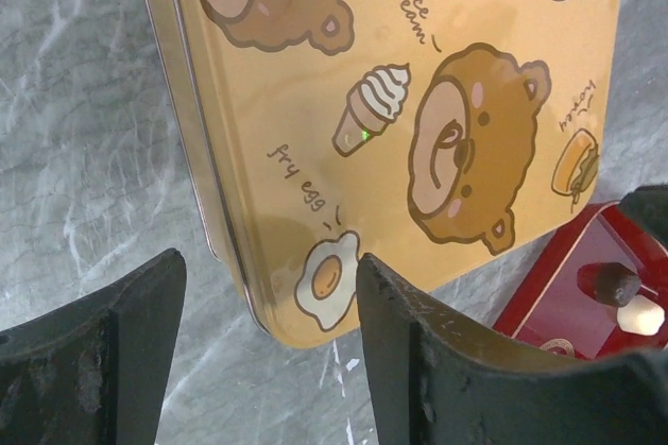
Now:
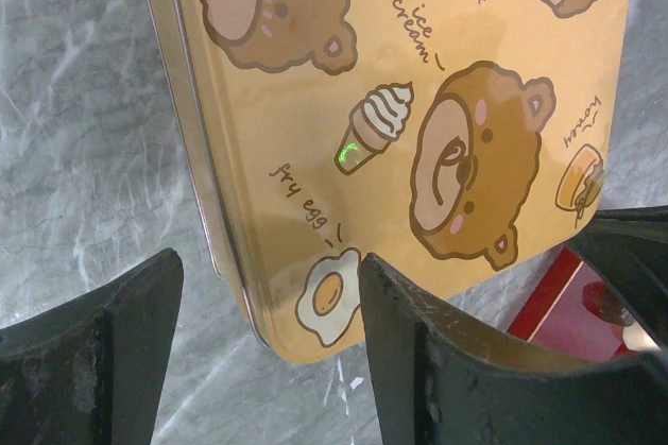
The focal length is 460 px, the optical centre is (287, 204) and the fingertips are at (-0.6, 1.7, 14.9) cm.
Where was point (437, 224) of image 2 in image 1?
[434, 208]
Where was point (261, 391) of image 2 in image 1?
[256, 372]
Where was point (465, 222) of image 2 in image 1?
[463, 206]
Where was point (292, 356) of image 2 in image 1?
[291, 341]
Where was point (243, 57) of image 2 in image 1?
[240, 36]
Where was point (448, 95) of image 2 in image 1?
[445, 77]
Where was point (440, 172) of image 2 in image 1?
[437, 155]
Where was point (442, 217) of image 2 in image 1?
[440, 200]
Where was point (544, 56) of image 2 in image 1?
[539, 39]
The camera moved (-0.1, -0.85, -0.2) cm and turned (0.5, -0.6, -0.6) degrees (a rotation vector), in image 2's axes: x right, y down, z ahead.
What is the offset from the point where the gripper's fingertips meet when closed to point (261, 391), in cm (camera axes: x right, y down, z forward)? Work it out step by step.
In image 1: (256, 372)
Lens distortion: small
With the camera's turn undone = (256, 372) rotated by (-0.5, 0.6, 0.6) degrees = (259, 376)
Disparity in y = 376 - 391 = -15 px
Pixels from centre = 376 - 204 = 172 px
Depth = (focal length * move down - pixels from centre * move ahead) / disparity = (460 * (-0.85) - 172 * (-0.2)) / (-15) = (-391 - (-34.4)) / (-15) = -356.6 / (-15) = 23.8 cm
Right of the camera = (x - centre x) * depth / focal length = (261 - 287) * 23.8 / 460 = -1.3 cm
Down from the camera = (y - centre y) * depth / focal length = (391 - 204) * 23.8 / 460 = 9.7 cm
From the fingertips = (right, down, depth) - fingertips = (-1.3, 9.7, 23.8) - (-0.6, 1.7, 14.9) = (-0.7, 8.0, 8.9) cm
Is that point where the fingertips would close? no
